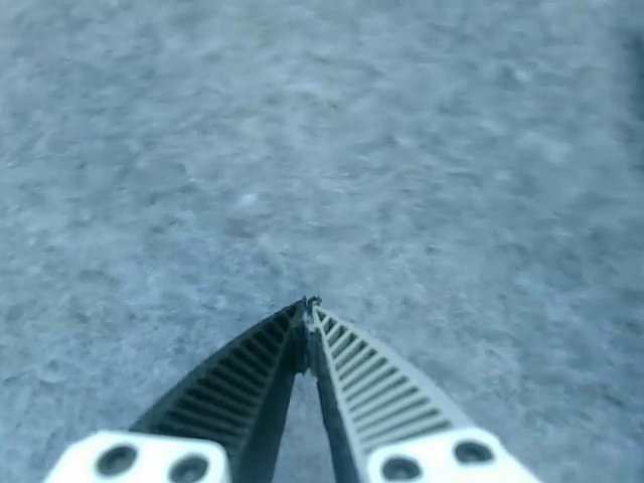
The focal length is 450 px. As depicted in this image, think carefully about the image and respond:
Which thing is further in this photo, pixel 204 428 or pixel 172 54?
pixel 172 54

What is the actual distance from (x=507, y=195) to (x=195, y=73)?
113 millimetres

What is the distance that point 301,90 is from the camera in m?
0.155

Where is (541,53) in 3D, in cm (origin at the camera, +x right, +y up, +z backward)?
(7.0, 6.1, -14.7)

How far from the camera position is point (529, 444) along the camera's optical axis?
0.418 ft

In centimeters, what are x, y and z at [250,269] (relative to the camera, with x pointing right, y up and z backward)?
(-2.4, -0.8, -14.5)

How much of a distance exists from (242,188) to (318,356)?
0.065 m

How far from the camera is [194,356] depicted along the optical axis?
0.142 metres

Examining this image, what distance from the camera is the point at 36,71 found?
166mm

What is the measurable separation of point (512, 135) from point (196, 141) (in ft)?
0.340

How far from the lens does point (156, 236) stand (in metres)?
0.151

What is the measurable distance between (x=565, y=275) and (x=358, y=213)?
64 mm

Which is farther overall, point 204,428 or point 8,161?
point 8,161

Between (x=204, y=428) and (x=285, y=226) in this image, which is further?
(x=285, y=226)

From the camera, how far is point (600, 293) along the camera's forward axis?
13.2 cm

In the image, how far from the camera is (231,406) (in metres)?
0.087

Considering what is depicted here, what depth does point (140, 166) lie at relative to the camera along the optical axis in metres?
0.156

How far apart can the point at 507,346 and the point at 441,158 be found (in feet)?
0.199

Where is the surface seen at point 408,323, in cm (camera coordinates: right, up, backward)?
(2.5, -2.4, -13.7)

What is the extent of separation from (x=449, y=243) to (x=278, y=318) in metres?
0.058

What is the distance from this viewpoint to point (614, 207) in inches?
5.35
